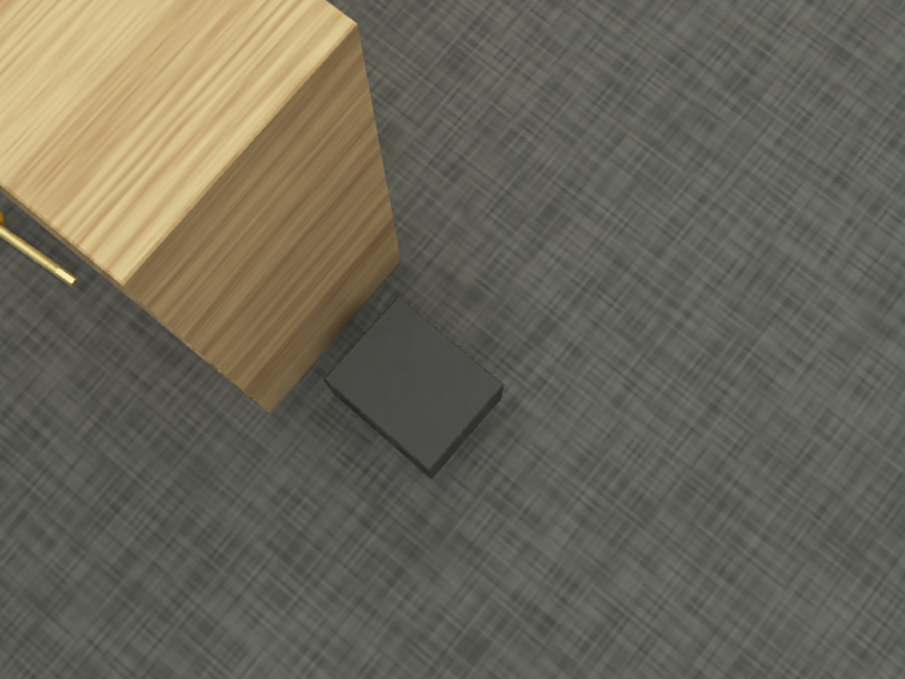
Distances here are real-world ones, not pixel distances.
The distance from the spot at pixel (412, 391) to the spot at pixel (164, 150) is 0.207 metres.
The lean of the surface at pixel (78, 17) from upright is 90 degrees.
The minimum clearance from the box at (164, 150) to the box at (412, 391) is 0.016 metres.
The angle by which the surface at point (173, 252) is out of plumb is 0 degrees.
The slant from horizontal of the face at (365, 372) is 0 degrees.
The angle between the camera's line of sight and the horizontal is 78 degrees.
